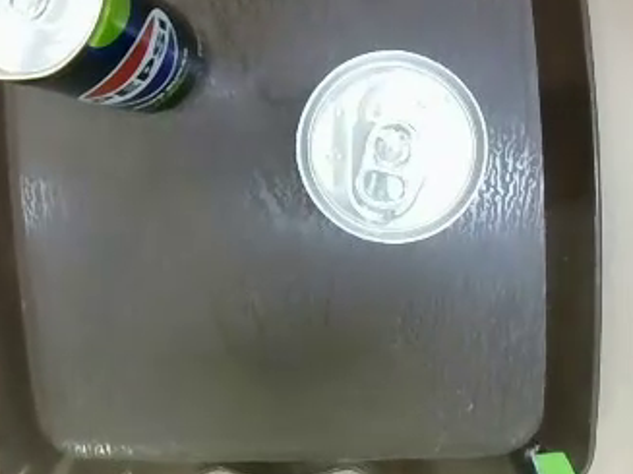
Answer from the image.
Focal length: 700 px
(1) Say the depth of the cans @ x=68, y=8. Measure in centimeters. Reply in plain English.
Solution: From the viewpoint of this photo, the cans @ x=68, y=8 is 18.9 centimeters away.
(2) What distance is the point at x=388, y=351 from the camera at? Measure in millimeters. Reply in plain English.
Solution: In this image, the depth of the point at x=388, y=351 is roughly 312 millimeters.
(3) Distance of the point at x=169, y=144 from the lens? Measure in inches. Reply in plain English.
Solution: The distance from the camera to the point at x=169, y=144 is 12.2 inches.
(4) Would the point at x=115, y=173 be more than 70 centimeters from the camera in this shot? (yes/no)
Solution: no
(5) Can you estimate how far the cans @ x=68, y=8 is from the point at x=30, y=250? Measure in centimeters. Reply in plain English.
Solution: The distance of the point at x=30, y=250 from the cans @ x=68, y=8 is about 16.7 centimeters.
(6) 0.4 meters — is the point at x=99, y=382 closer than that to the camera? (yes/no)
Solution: yes
